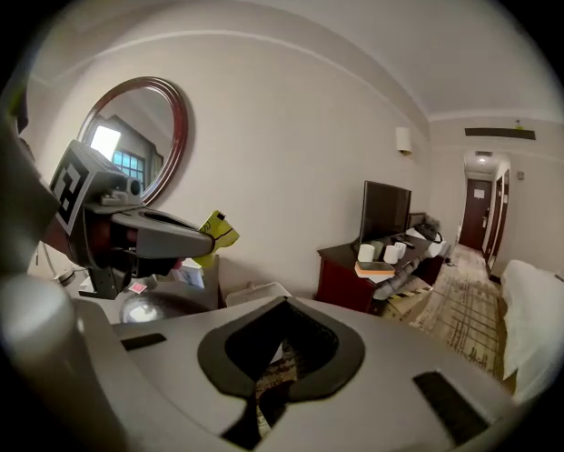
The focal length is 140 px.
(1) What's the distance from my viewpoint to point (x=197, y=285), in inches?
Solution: Estimated at 22.1 inches.
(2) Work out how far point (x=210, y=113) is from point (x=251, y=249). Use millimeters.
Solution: Straight line: 761 millimeters.
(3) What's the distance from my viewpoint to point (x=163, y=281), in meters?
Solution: About 0.465 meters from the camera.
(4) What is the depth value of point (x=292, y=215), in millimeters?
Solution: Close to 814 millimeters.
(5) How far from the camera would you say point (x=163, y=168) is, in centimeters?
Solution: Approximately 50.4 centimeters.
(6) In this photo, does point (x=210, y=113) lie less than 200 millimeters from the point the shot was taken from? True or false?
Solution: False.
